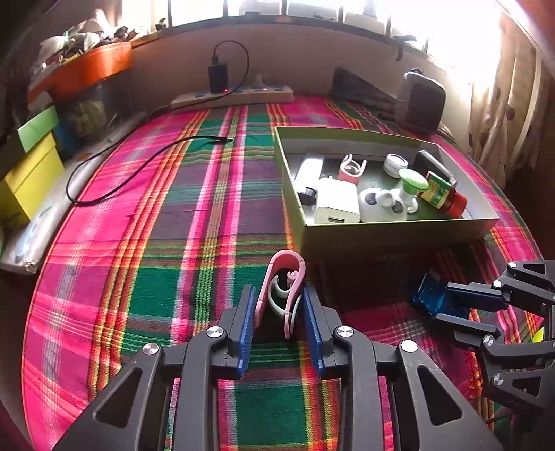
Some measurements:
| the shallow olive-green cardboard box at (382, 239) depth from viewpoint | 0.13 metres. |
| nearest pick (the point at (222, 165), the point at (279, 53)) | The point at (222, 165). |
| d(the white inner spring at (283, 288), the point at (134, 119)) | 0.52 metres. |
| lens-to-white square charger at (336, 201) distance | 0.15 metres. |
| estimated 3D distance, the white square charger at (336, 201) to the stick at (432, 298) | 0.10 metres. |
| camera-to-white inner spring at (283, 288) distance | 0.12 metres. |
